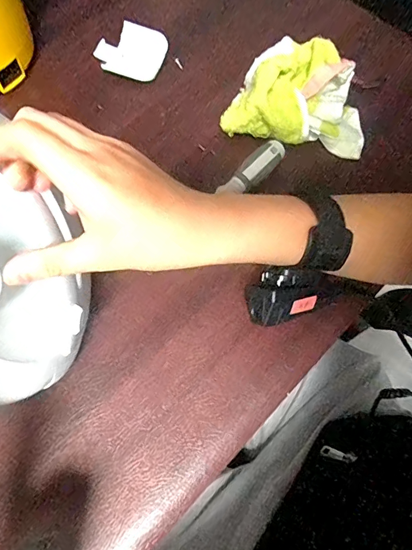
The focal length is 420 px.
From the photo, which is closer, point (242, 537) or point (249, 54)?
point (242, 537)

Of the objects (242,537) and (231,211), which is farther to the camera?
(242,537)

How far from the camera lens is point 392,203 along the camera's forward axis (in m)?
0.320

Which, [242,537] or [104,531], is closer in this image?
[104,531]

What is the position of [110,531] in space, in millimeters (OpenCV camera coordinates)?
(-72, 193, 311)

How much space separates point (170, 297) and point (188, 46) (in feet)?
1.123

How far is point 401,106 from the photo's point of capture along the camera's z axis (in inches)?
19.16

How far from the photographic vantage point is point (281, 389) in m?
0.356

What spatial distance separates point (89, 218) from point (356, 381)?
43.2 cm

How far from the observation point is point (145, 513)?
0.316 metres

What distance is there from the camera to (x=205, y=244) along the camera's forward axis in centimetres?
25.9

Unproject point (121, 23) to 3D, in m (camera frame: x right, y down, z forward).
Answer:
(-0.104, -0.308, 0.523)

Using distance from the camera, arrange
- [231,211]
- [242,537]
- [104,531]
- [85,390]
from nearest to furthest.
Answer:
[231,211] → [104,531] → [85,390] → [242,537]

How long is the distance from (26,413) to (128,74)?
0.385 m

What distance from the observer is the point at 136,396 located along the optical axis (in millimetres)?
350

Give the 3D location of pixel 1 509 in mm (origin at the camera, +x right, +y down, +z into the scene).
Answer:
(-154, 177, 315)

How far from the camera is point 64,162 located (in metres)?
0.222

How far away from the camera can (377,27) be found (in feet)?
1.282

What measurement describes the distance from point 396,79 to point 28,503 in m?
0.532

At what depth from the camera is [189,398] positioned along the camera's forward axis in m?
0.350

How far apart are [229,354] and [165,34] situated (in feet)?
1.333

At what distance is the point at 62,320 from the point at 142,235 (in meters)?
0.100

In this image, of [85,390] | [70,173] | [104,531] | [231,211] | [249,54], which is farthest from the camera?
[249,54]
